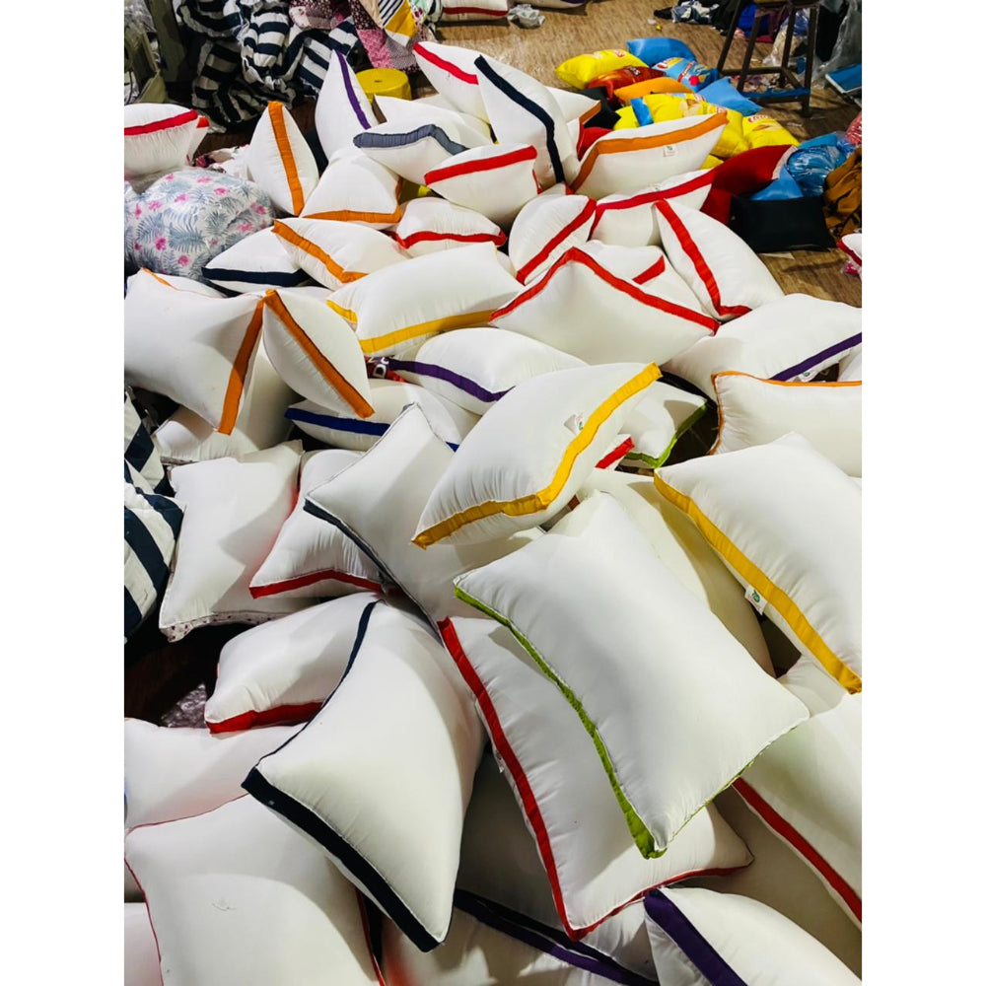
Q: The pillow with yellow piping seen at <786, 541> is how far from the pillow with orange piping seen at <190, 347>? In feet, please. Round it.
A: approx. 5ft
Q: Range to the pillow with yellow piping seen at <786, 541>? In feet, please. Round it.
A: approx. 7ft
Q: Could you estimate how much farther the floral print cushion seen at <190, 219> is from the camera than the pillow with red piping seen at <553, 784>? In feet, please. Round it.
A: approx. 5ft
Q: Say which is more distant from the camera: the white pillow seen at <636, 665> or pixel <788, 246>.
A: pixel <788, 246>
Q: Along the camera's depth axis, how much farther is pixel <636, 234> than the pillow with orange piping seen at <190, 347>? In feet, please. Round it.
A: approx. 2ft
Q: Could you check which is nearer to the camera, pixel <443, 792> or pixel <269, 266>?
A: pixel <443, 792>
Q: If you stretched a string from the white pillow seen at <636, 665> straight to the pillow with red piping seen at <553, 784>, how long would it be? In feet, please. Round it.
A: approx. 1ft
